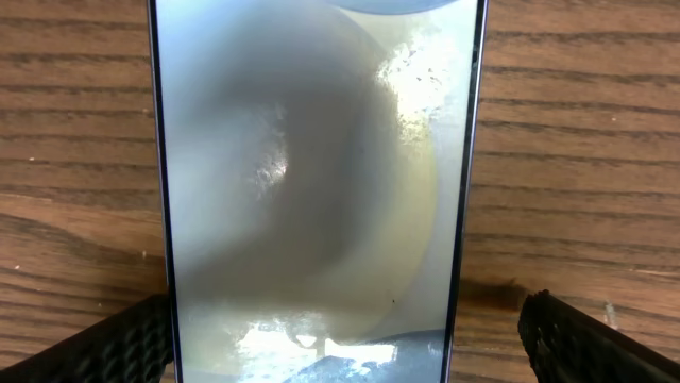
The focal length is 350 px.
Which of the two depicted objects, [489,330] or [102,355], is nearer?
[102,355]

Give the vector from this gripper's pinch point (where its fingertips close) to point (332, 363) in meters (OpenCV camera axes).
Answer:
(-0.002, 0.017, 0.007)

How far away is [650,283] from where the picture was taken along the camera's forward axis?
101 mm

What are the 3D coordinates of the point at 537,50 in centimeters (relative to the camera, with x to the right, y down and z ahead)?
(5.0, -3.6, 8.8)

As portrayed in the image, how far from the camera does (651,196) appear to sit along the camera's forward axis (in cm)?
9.6

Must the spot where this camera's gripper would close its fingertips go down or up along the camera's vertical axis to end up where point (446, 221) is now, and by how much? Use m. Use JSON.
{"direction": "up", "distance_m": 0.026}

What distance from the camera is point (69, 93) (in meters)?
0.086

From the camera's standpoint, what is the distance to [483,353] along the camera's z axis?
0.104 m

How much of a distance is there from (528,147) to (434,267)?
4.2cm

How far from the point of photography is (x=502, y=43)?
0.286ft

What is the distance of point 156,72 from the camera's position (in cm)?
8.6

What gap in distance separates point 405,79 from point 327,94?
0.78 inches

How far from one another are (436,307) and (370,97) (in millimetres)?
62

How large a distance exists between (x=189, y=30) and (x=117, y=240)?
2.33 inches

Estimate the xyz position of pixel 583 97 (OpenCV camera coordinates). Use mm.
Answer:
(64, -25, 90)

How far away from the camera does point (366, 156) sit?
90 mm

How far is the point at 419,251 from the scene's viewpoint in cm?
9.6

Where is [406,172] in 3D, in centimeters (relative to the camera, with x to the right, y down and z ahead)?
(1.7, -0.5, 9.2)

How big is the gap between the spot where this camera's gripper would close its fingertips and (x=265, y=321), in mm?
22

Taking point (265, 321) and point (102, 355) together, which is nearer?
point (102, 355)

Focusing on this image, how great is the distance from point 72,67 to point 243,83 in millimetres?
43

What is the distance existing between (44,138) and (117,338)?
5.6 cm

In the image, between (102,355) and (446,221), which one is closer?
(102,355)

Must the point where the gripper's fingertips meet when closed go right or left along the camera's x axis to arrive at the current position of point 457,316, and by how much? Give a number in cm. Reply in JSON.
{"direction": "right", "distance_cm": 3.5}

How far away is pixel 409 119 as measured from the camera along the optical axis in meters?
0.089
